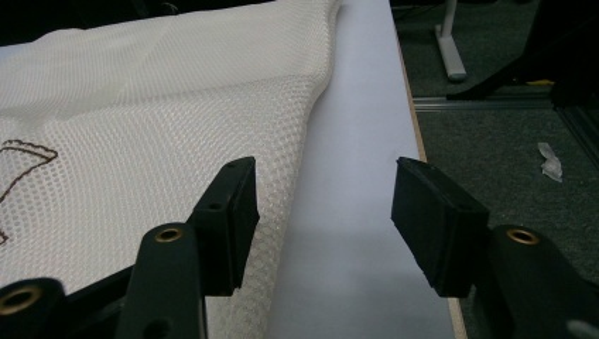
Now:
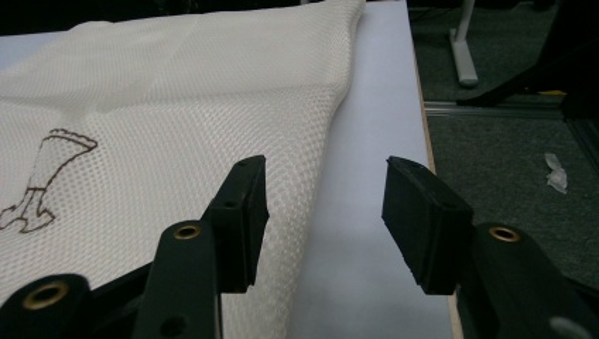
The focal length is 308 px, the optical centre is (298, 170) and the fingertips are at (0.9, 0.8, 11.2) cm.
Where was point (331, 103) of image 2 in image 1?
[308, 94]
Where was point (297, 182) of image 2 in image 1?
[268, 181]
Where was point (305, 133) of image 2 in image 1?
[278, 126]
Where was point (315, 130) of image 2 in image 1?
[290, 123]
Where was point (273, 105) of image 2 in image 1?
[243, 98]
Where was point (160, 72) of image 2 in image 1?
[131, 76]
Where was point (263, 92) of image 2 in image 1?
[235, 87]
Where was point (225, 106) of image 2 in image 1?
[191, 104]
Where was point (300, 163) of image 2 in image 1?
[272, 159]
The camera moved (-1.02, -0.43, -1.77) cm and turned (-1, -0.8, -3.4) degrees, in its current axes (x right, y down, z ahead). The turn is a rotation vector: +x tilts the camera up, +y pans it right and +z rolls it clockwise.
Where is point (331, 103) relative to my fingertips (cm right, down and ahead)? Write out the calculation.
Same point in image 1: (308, 94)
Lens distortion: small
Corrected for the turn = (308, 94) rotated by (1, 0.8, 3.4) degrees = (317, 89)
Parallax in x = 317 - 331 = -14 px
Pixels from centre = 317 - 298 = 19 px
Depth = (focal length * move right - pixels from centre * move ahead) / parallax = (308 * (-1.02) - 19 * (-1.77)) / (-14) = (-314.16 - (-33.63)) / (-14) = -280.53 / (-14) = 20.0 cm
Right of the camera = (x - centre x) * depth / focal length = (331 - 298) * 20.0 / 308 = 2.1 cm
Down from the camera = (y - centre y) * depth / focal length = (103 - 170) * 20.0 / 308 = -4.4 cm
From the fingertips = (right, down, depth) - fingertips = (2.1, -4.4, 20.0) - (0.9, 0.8, 11.2) = (1.2, -5.2, 8.8) cm
Between the fingers? no
